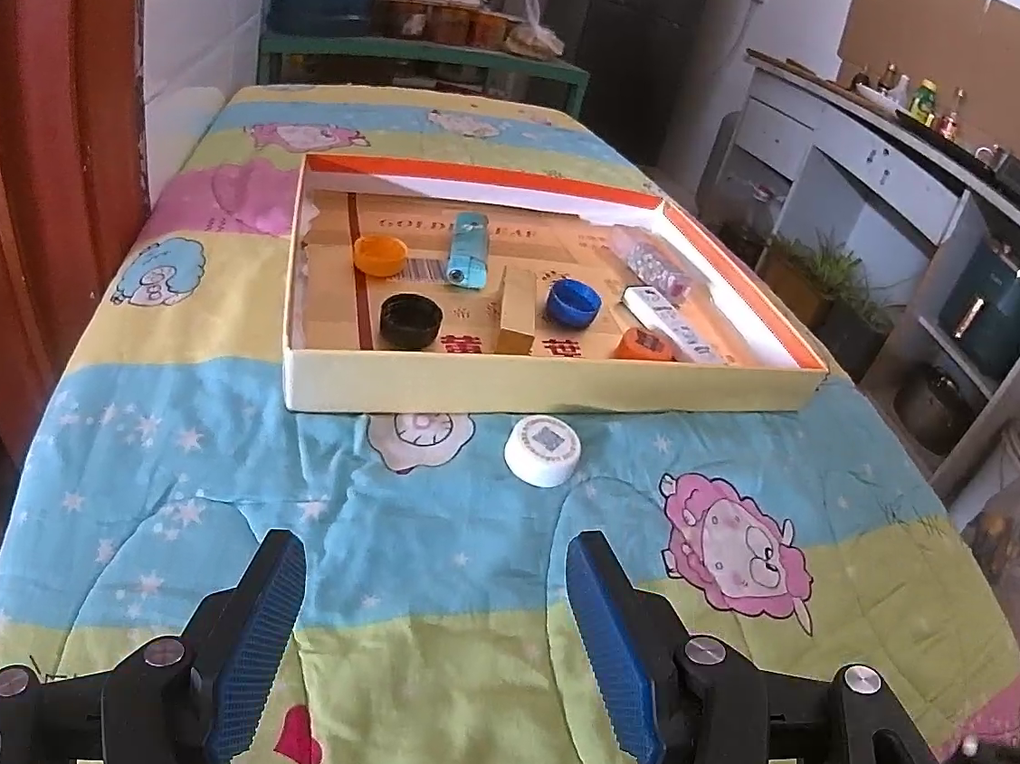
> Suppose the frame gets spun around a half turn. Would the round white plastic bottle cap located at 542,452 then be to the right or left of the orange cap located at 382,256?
Left
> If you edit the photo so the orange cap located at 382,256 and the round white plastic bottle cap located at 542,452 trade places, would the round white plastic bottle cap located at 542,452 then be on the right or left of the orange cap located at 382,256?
Left
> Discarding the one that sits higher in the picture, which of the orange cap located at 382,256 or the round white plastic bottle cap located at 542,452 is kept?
The round white plastic bottle cap
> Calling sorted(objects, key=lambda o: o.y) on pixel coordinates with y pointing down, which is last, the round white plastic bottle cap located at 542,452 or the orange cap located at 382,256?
The round white plastic bottle cap
